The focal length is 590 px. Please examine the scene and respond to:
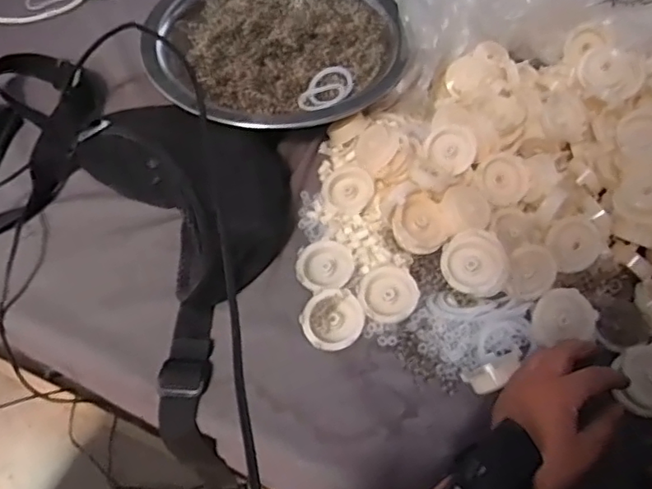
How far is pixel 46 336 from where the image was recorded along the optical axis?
21.90 inches

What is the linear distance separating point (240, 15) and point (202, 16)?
0.05 m

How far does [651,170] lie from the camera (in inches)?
19.82

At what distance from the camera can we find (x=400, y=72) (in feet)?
2.08

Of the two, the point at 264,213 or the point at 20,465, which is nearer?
the point at 264,213

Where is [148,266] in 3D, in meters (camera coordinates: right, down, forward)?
(-0.167, 0.019, 0.577)

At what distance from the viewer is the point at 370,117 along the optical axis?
25.96 inches

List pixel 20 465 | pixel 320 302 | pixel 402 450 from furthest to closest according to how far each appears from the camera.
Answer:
pixel 20 465
pixel 320 302
pixel 402 450

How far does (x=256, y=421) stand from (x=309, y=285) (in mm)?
128

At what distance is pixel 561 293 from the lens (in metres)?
0.50

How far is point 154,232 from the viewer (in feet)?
1.92

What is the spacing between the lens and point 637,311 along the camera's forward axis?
0.52 meters

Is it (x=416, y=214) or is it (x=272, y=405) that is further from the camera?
(x=416, y=214)

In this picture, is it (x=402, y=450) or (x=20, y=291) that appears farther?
(x=20, y=291)

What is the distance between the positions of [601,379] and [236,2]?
590 millimetres

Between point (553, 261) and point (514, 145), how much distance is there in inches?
5.71

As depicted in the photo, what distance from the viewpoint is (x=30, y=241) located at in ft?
1.93

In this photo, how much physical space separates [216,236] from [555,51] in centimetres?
46.1

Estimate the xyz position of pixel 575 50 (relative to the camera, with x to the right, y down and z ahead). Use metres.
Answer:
(0.291, -0.226, 0.653)

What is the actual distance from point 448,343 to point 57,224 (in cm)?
39.4

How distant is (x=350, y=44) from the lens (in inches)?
28.48

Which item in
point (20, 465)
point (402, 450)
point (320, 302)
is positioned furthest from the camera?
point (20, 465)

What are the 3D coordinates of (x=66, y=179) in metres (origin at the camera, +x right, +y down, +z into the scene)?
(-0.267, -0.069, 0.631)
